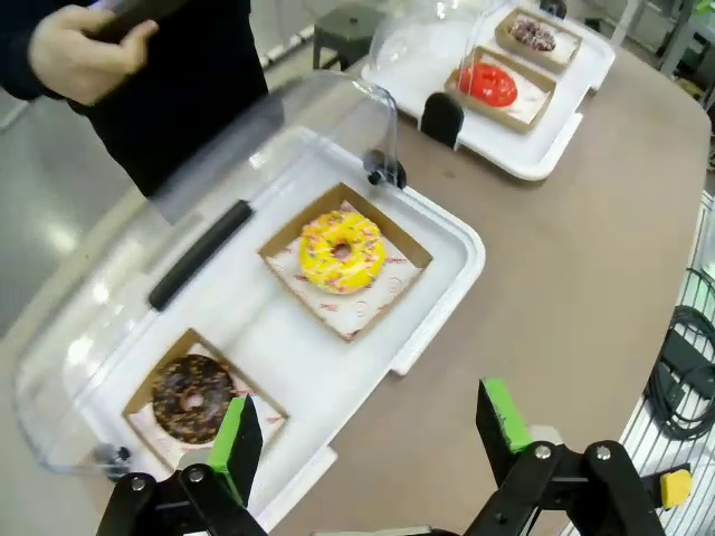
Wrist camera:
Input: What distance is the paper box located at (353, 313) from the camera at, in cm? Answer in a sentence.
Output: The paper box located at (353, 313) lies at roughly 42.7 centimetres from the camera.
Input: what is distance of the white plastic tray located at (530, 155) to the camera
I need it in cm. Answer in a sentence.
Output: Measured from the camera, the white plastic tray located at (530, 155) is 49.8 centimetres away.
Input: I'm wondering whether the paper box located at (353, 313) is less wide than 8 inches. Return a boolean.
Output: true
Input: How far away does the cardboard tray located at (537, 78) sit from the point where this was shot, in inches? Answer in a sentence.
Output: The distance from the camera to the cardboard tray located at (537, 78) is 21.4 inches.
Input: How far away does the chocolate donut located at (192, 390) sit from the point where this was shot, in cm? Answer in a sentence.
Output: Seen from the camera, the chocolate donut located at (192, 390) lies at a depth of 36.6 centimetres.
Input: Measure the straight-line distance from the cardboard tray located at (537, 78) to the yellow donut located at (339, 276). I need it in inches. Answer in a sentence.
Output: The Euclidean distance from the cardboard tray located at (537, 78) to the yellow donut located at (339, 276) measures 17.9 inches.
